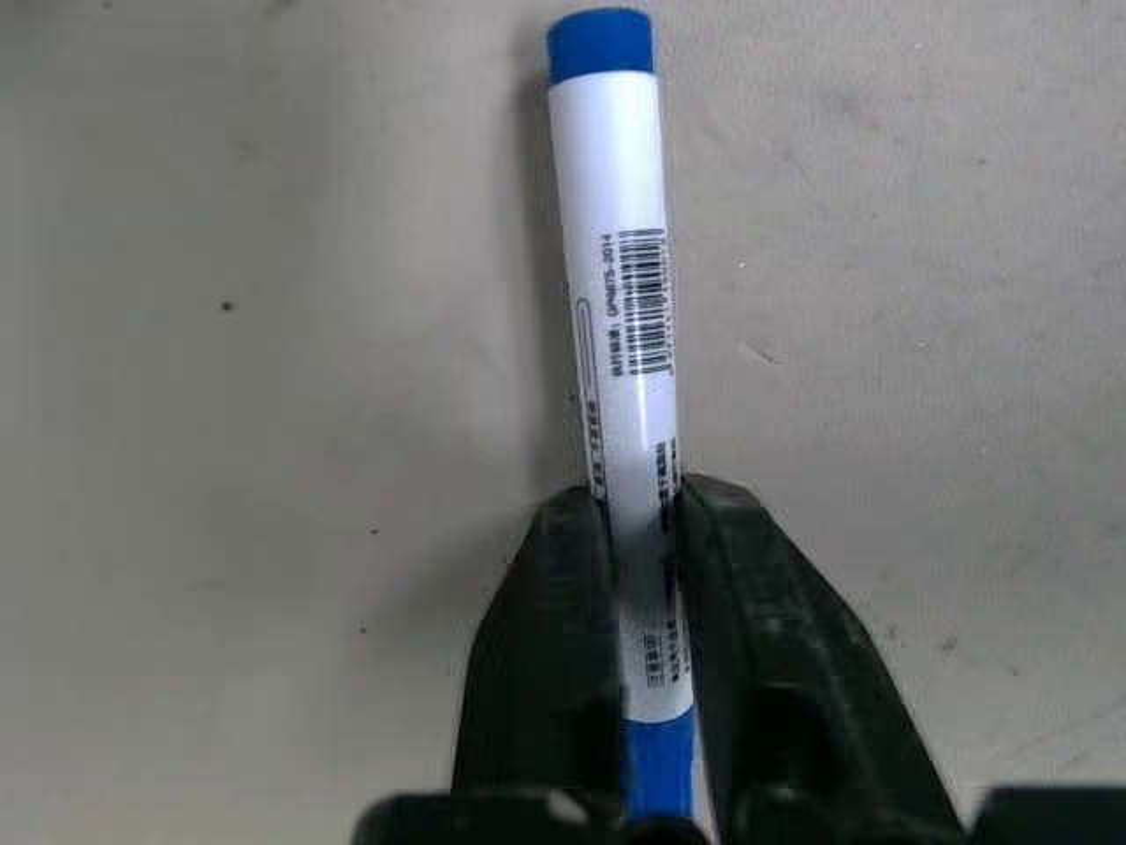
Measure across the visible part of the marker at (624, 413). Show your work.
Physical size ≈ 1.2 cm
Edges: (584, 417), (673, 410)
Size in the image = sqrt((673 - 584)^2 + (417 - 410)^2) = 89 px
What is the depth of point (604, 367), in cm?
8.9
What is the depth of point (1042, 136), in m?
0.09
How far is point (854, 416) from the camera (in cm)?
10.3
